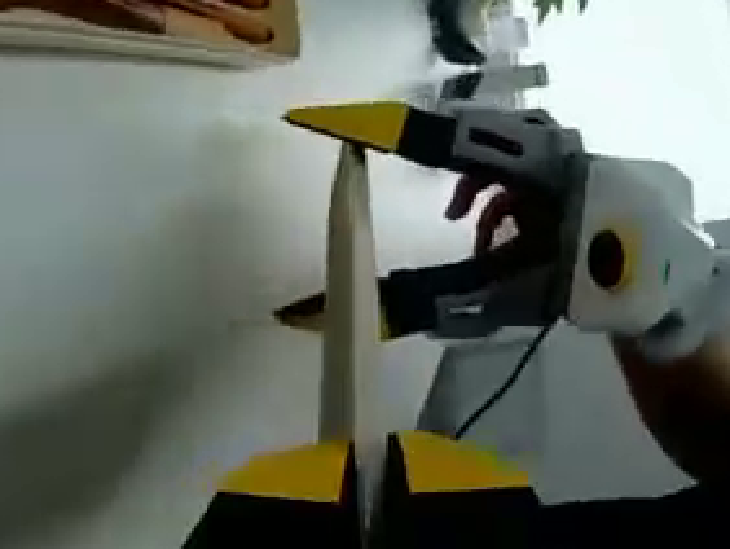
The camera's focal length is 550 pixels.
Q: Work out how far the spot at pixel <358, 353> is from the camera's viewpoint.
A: About 14.1 centimetres.
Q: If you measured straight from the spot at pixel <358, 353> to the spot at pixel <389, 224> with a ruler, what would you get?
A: They're about 38.8 centimetres apart.
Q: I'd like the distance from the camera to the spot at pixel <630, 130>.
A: About 224.5 centimetres from the camera.
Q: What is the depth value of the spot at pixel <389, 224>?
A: Estimated at 52.2 centimetres.
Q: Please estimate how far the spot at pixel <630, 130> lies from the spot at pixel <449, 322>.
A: The distance is about 240.8 centimetres.
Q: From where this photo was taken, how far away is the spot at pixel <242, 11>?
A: Roughly 23.8 centimetres.
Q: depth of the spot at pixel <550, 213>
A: It's about 25.2 centimetres away.
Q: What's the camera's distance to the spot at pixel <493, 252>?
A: Looks like 26.5 centimetres.
